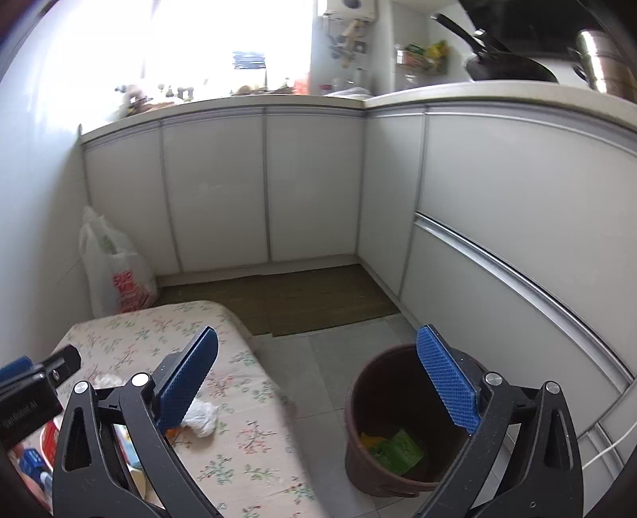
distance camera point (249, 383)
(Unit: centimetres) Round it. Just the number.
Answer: 35
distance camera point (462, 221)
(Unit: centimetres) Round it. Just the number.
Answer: 51
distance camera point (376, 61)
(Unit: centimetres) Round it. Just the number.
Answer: 111
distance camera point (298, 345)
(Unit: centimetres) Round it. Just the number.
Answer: 75
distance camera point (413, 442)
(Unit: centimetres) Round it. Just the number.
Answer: 42
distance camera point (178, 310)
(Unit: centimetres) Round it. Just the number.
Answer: 49
